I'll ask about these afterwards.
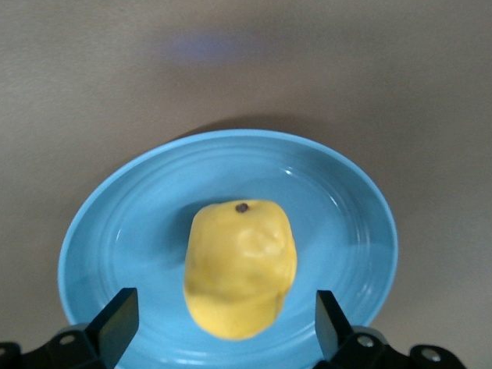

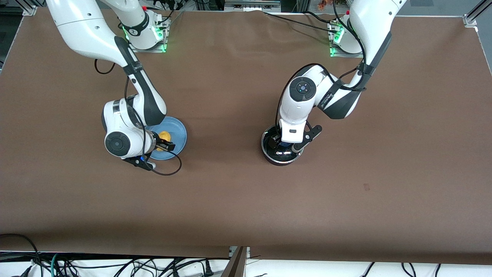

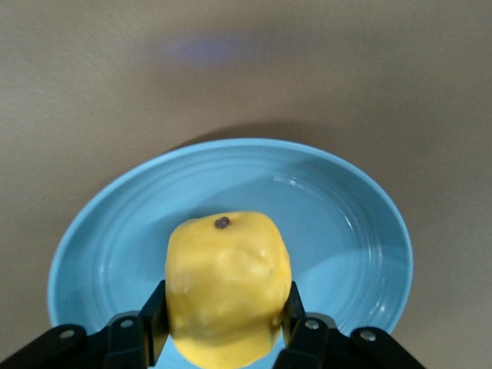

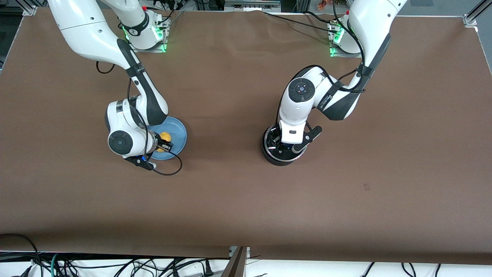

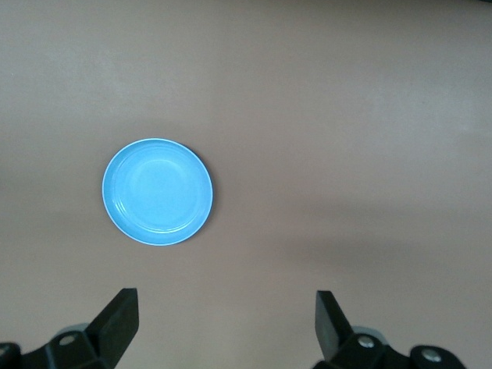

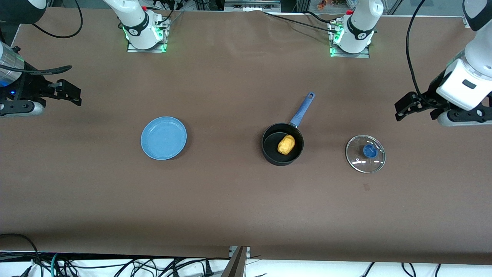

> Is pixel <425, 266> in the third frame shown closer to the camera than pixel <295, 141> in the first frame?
no
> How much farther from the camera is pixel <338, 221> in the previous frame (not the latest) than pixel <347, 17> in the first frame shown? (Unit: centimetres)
43.8 cm
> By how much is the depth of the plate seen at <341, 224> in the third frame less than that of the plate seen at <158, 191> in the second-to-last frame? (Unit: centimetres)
39.0 cm
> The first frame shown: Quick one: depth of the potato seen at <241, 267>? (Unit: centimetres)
14.1 cm
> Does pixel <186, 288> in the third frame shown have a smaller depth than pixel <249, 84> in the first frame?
yes
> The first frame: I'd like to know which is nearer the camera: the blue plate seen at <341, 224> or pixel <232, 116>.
pixel <232, 116>
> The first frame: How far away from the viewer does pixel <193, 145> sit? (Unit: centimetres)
15.6 cm
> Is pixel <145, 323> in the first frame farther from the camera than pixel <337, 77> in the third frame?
yes
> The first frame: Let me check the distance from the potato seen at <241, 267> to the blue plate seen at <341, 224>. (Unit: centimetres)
8.3 cm
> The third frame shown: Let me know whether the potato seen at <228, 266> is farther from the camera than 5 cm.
yes
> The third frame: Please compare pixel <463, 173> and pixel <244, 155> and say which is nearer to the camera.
pixel <244, 155>
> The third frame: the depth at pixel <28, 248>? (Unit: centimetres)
16.8 cm
